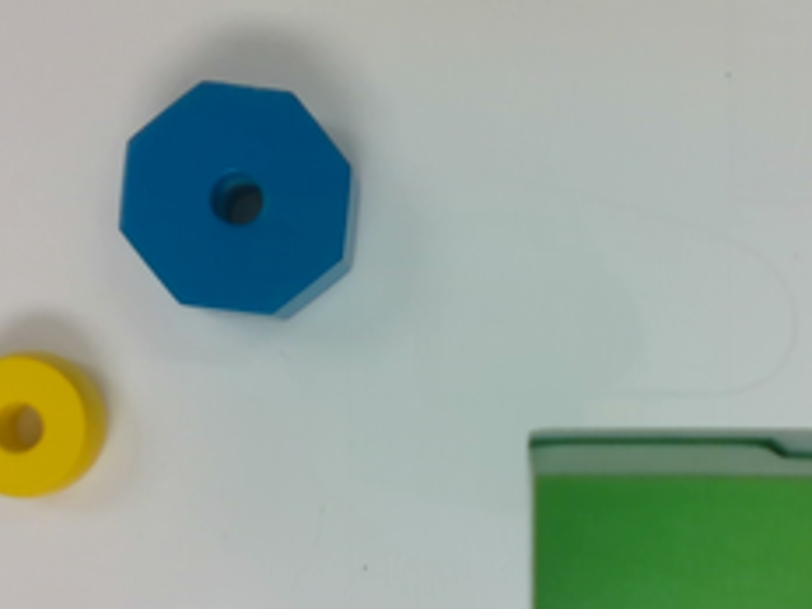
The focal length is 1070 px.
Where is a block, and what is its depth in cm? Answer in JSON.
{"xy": [239, 183], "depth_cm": 34.8}
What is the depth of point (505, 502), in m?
0.37
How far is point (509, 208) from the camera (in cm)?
36.8
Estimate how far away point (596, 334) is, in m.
0.37
